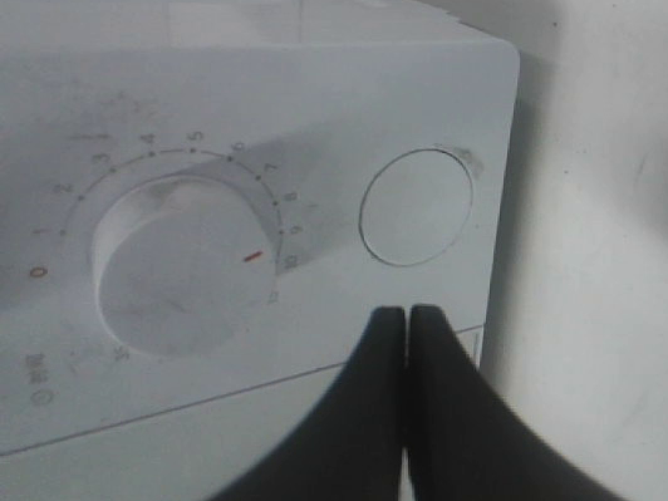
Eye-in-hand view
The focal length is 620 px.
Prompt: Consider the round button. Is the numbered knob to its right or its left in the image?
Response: left

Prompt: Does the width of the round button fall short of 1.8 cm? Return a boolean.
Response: false

